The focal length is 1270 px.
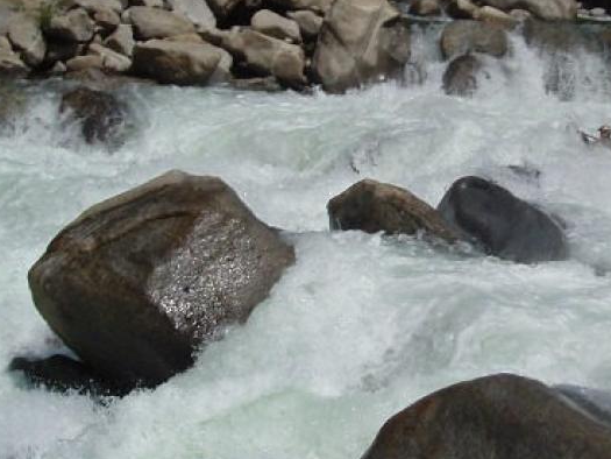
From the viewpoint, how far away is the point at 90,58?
1693 cm

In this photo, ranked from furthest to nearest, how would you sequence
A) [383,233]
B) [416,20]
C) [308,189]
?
[416,20], [308,189], [383,233]

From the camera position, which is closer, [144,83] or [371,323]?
[371,323]

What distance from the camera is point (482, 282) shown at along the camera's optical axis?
28.5 ft

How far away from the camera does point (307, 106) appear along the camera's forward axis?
15.6m

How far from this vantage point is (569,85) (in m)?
16.7

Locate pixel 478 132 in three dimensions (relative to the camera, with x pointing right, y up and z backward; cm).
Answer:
(189, 106, -1369)

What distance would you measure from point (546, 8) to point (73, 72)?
853 centimetres

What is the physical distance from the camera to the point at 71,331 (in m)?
8.10

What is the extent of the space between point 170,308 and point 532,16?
14515 millimetres

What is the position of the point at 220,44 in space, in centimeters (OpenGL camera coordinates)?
(-116, 254, -1760)

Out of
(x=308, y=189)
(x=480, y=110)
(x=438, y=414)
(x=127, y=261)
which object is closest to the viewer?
(x=438, y=414)

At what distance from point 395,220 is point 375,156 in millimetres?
3904

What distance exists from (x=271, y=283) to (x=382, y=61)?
29.5ft

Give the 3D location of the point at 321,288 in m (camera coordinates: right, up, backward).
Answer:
(0.11, -0.38, -8.25)

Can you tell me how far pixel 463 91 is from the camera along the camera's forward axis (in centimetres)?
1630

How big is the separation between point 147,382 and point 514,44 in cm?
1058

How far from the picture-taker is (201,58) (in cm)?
1649

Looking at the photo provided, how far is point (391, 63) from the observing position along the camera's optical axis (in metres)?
16.8

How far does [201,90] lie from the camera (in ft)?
53.3

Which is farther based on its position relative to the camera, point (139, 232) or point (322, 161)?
point (322, 161)

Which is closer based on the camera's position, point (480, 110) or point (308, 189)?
point (308, 189)

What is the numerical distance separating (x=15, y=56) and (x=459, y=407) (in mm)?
13333
